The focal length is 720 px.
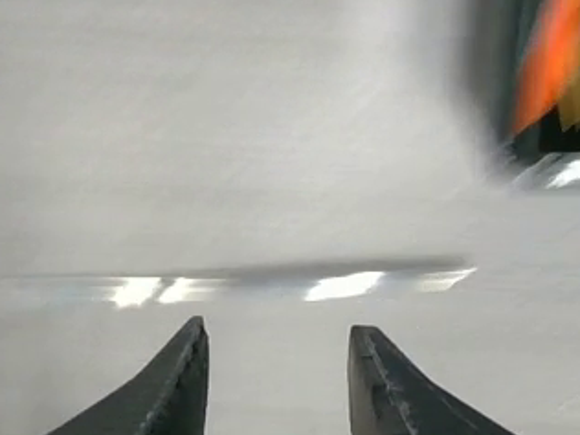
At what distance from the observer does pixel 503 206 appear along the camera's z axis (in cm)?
30.6

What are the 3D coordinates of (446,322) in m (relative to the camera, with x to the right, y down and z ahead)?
(0.074, 0.049, 0.338)

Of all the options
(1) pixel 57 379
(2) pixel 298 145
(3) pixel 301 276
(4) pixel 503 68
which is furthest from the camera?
(1) pixel 57 379

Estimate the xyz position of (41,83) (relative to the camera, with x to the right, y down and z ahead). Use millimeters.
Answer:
(-97, -52, 284)

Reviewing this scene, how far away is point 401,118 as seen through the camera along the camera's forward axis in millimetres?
287

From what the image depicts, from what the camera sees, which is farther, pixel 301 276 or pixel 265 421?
pixel 265 421

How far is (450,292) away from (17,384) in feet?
0.73

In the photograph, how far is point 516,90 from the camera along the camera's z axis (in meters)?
0.25

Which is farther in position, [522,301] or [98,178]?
[522,301]

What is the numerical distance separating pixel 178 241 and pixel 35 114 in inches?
3.11

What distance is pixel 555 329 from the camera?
0.34 m

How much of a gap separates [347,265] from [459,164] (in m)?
0.07

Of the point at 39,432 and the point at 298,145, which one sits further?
the point at 39,432

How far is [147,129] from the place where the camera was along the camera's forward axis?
0.29 m

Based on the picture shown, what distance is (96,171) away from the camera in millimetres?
303

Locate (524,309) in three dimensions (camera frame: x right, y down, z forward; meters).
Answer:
(0.109, 0.043, 0.333)

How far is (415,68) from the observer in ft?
0.91

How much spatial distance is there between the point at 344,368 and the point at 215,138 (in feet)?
0.44

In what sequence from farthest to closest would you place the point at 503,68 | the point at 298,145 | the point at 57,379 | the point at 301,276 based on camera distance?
the point at 57,379
the point at 301,276
the point at 298,145
the point at 503,68

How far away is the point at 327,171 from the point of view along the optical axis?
0.30 meters

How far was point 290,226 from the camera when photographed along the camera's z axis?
1.029 feet

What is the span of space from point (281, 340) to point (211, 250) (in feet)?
0.20

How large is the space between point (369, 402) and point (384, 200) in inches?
7.99
